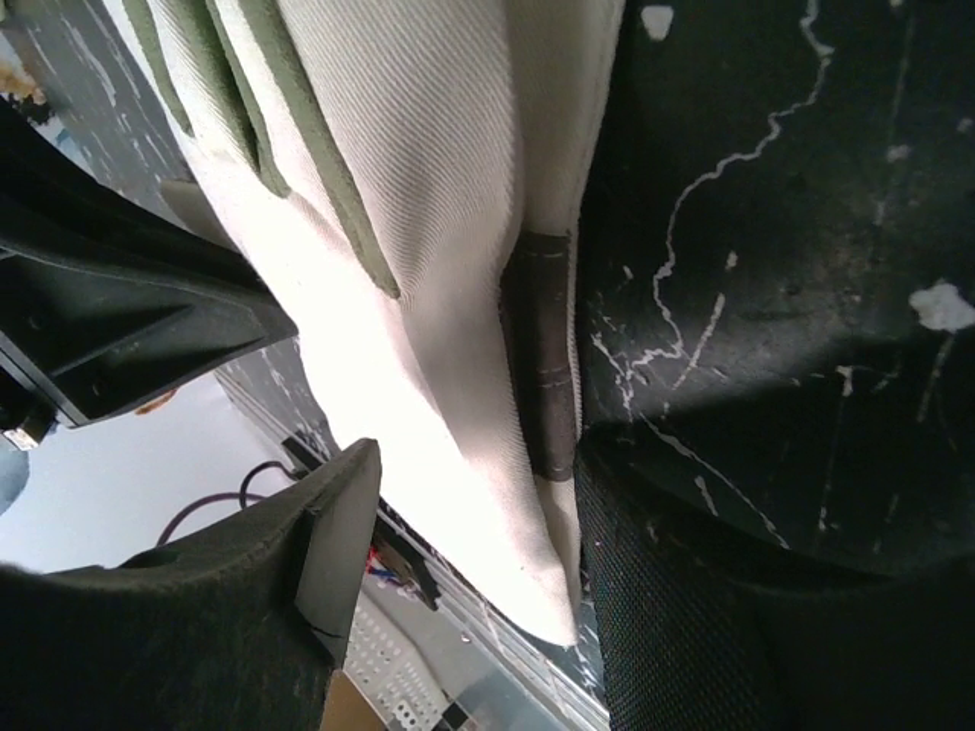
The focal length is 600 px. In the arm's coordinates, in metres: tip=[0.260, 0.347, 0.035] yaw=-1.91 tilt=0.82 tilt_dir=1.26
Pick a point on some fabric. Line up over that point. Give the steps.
Fabric: pixel (412, 110)
Spot straight below the gripper: (478, 450)
Offset right in the image ≈ -0.008 m
Offset up in the image ≈ 0.086 m
Image right, in the arm's axes = (cos(yaw), sin(yaw)) = (cos(-1.91), sin(-1.91)) = (-0.333, -0.943)
Image up, in the arm's axes = (-sin(yaw), cos(yaw)) = (0.943, -0.333)
Move = offset right × image right + offset up × image up = -0.008 × (-0.333, -0.943) + 0.086 × (0.943, -0.333) = (0.084, -0.021) m
Goal = tip + move = (0.260, 0.347) + (0.084, -0.021) = (0.344, 0.326) m
Length of the move = √(0.084² + (-0.021)²) = 0.087 m
Lined up before moving (within 0.02 m)? 0.087 ≥ 0.02, so no
